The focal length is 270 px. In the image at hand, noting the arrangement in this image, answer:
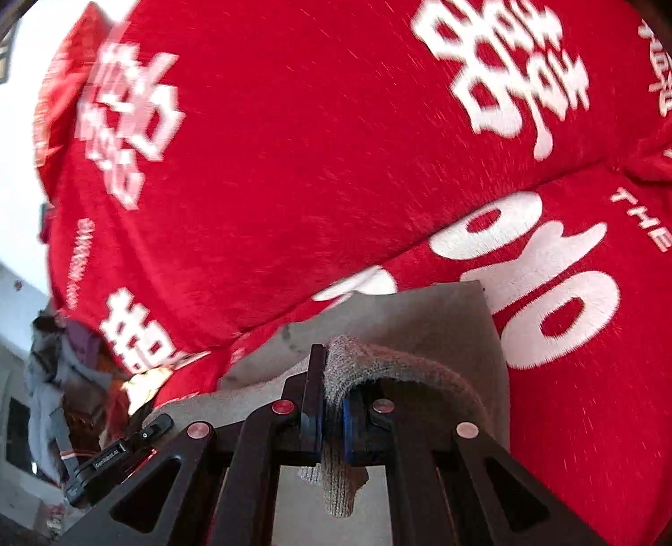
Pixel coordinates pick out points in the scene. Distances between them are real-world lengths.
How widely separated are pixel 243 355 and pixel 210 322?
8.5cm

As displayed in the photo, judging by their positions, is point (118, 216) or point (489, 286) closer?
point (489, 286)

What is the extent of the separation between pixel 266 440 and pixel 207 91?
0.30m

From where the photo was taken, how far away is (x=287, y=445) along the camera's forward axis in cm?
6.6

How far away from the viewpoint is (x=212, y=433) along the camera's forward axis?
6.3cm

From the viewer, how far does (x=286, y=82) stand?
20.1 centimetres

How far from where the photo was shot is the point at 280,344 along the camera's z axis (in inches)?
15.11

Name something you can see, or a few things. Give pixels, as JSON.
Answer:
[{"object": "ribbed band", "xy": [382, 363]}]

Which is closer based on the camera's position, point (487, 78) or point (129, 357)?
point (487, 78)

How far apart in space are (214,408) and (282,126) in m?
0.27

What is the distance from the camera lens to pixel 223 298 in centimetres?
39.6

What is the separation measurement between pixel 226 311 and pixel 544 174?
1.579ft

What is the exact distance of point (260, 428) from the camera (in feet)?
0.22

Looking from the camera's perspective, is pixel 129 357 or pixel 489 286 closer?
pixel 489 286

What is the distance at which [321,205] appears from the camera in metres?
0.27

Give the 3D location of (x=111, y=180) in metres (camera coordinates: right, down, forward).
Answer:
(-0.350, -0.149, 0.303)

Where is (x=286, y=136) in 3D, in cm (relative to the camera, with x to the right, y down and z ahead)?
(-4.5, -12.8, 23.1)

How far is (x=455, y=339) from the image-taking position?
20.1cm
